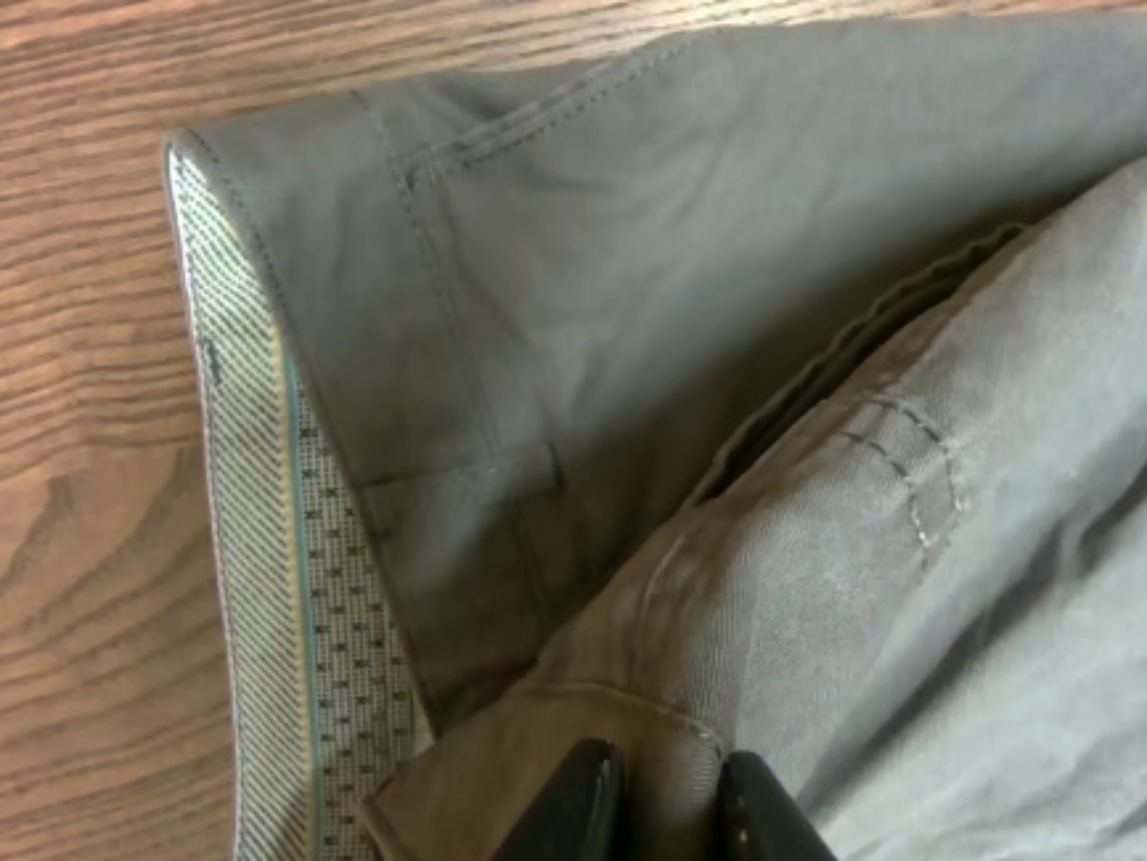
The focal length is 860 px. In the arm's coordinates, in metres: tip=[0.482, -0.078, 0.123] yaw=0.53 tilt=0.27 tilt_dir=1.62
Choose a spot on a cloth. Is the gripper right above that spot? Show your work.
Cloth: pixel (1015, 533)
Where the gripper would land: (609, 510)
Error right in the picture ≈ 0.099 m
Error up in the picture ≈ -0.005 m
Picture right, in the arm's axes = (cos(yaw), sin(yaw)) = (cos(0.53), sin(0.53)) = (0.863, 0.506)
Picture up, in the arm's axes = (-sin(yaw), cos(yaw)) = (-0.506, 0.863)
Move = error right × picture right + error up × picture up = 0.099 × (0.863, 0.506) + (-0.005) × (-0.506, 0.863) = (0.088, 0.046) m
Goal = tip + move = (0.482, -0.078) + (0.088, 0.046) = (0.570, -0.032) m
Length of the move = √(0.088² + 0.046²) = 0.099 m
Lined up (within 0.02 m)? 0.099 ≥ 0.02, so no
